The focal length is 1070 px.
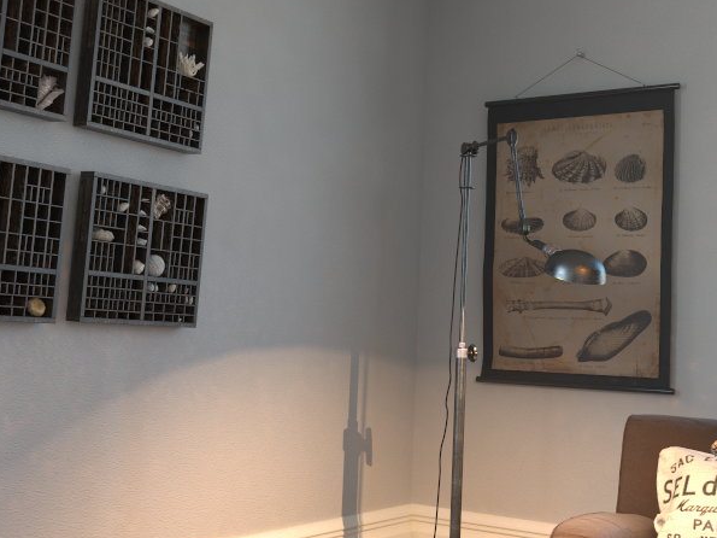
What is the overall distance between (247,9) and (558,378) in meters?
1.80

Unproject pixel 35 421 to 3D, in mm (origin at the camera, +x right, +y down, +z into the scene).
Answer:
(-861, 406, 2841)

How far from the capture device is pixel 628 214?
13.1 feet

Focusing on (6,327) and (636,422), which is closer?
(6,327)

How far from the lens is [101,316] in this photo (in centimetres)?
298

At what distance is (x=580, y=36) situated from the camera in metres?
4.20

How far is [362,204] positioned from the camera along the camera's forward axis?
13.6 feet

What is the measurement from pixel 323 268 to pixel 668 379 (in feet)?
4.29

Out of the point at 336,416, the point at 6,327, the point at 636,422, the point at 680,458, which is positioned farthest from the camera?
the point at 336,416

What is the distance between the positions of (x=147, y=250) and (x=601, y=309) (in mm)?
1799

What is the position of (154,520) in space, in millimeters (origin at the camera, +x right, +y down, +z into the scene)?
(-612, 754, 3211)

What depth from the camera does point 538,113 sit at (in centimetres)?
422

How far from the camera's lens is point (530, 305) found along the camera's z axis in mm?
4186

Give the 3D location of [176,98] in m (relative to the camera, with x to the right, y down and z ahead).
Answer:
(-0.55, -0.51, 3.20)

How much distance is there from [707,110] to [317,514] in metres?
2.05

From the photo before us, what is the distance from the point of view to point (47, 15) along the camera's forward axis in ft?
9.12

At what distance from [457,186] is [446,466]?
1151 millimetres

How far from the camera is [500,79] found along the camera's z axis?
4377mm

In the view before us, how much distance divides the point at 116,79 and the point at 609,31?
2041 mm

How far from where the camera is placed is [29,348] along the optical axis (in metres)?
2.82

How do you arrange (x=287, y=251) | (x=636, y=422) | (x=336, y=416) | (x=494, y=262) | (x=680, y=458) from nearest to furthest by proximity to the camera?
(x=680, y=458)
(x=636, y=422)
(x=287, y=251)
(x=336, y=416)
(x=494, y=262)

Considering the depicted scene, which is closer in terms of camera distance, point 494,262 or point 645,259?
point 645,259

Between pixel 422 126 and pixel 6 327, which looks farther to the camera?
pixel 422 126
